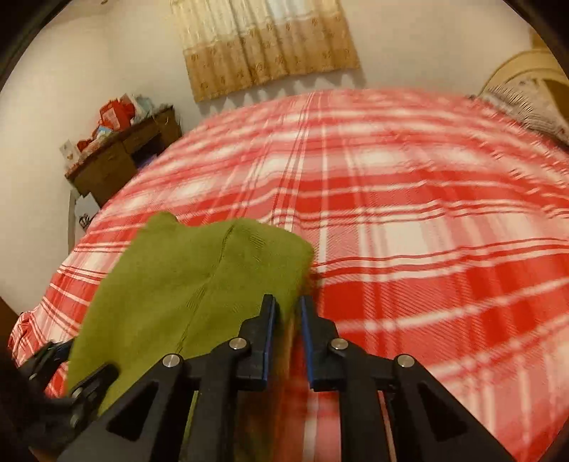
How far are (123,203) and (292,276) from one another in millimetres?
498

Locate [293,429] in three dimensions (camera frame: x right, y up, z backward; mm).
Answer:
(4, -109, -96)

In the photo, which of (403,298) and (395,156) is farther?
(395,156)

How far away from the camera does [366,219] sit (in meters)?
0.202

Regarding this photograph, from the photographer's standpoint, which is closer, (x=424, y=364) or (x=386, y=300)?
(x=424, y=364)

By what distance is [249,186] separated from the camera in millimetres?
299

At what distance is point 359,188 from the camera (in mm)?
239

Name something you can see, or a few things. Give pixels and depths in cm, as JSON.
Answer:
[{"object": "garment", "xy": [198, 270], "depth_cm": 15.8}]

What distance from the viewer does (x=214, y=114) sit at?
1.772m

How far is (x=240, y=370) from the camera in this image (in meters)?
0.067

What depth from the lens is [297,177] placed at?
283 millimetres

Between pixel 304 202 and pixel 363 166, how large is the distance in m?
0.107

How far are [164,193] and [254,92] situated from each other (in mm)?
1752

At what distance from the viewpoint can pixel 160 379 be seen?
0.176 ft

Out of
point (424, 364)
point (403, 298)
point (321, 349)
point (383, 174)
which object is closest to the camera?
point (321, 349)

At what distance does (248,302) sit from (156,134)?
212.4 cm

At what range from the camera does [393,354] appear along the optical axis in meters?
0.114

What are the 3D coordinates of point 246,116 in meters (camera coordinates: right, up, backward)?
(-0.160, 0.513, -0.751)
